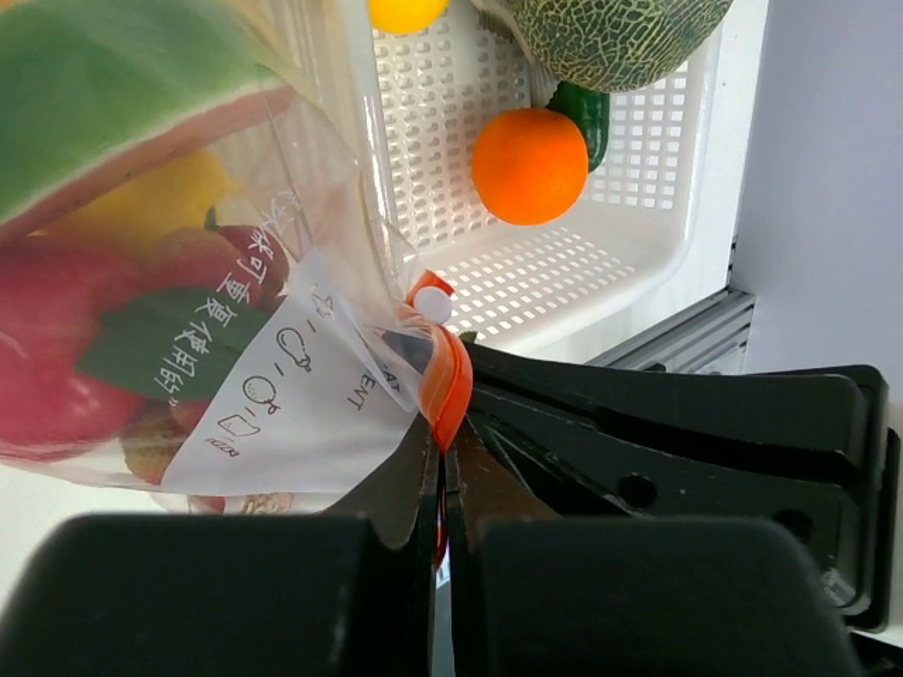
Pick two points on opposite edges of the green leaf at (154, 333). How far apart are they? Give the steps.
Actual span ≈ 3.3 cm
Endpoints: (106, 314), (233, 365)
Span in the image = √((233 − 106)² + (365 − 314)²) = 137 px
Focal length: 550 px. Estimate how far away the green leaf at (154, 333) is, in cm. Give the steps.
Distance from the camera = focal length × actual span ÷ span in the image = 550 × 3.3 ÷ 137 = 13.2 cm
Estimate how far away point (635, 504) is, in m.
0.131
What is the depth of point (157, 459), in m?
0.147
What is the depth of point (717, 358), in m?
0.749
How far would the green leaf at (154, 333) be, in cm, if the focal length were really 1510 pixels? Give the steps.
Distance from the camera = focal length × actual span ÷ span in the image = 1510 × 3.3 ÷ 137 = 36.4 cm
